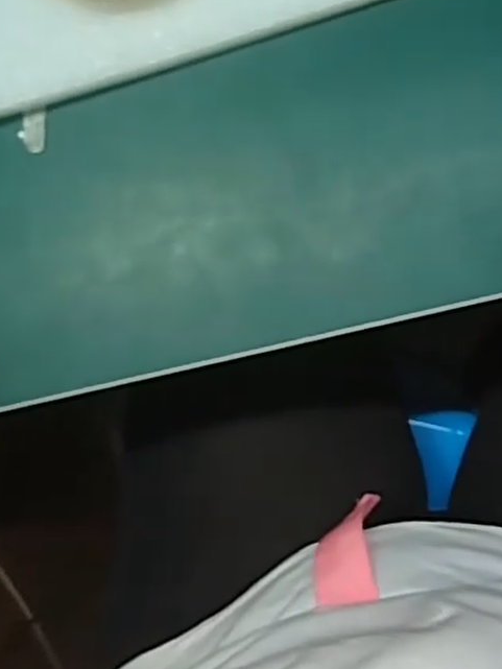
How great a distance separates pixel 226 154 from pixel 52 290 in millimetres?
103

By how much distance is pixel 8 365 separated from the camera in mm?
351

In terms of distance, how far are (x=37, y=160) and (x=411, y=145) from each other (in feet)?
0.58

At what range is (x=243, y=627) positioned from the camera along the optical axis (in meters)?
0.42

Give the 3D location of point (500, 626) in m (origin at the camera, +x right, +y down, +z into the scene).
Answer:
(0.107, 0.123, 0.316)

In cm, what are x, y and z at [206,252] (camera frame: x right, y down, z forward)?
(-2.0, -3.9, 33.7)

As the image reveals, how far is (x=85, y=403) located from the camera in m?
0.79

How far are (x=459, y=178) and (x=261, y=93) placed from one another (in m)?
0.10

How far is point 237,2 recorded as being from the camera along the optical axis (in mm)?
323

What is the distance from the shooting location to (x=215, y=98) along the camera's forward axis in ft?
1.09

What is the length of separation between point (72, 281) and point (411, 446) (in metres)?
0.30

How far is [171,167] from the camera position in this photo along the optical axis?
34.1 cm

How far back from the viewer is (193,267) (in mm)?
338

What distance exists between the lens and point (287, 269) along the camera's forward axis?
33.1cm

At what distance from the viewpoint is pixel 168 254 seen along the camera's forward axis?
342 millimetres

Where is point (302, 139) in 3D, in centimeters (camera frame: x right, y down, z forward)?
(2.3, -8.9, 32.3)

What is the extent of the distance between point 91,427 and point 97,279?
48.1 centimetres
